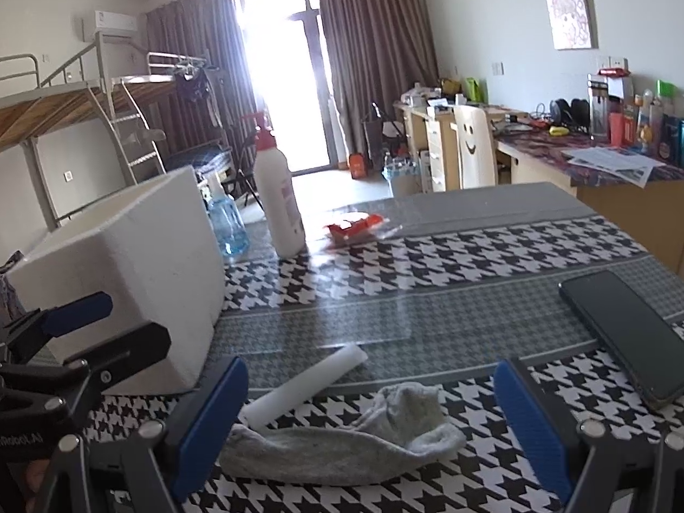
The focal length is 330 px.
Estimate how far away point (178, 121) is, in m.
3.237
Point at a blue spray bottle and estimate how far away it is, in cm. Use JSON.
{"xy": [226, 219], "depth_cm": 45.9}
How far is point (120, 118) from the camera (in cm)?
143.4
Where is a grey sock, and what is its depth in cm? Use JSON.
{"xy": [338, 441], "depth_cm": 18.4}
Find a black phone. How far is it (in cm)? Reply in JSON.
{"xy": [633, 337], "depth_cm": 20.3}
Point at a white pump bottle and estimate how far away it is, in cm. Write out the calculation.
Position in the image: (277, 192)
Endpoints: (260, 196), (293, 187)
Size in the image = √((293 - 260)² + (196 - 187)²) = 34 px
Real size ≈ 4.3 cm
Distance = focal length · real size / size in the image = 330 · 4.3 / 34 = 41.7 cm
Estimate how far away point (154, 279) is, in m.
0.219
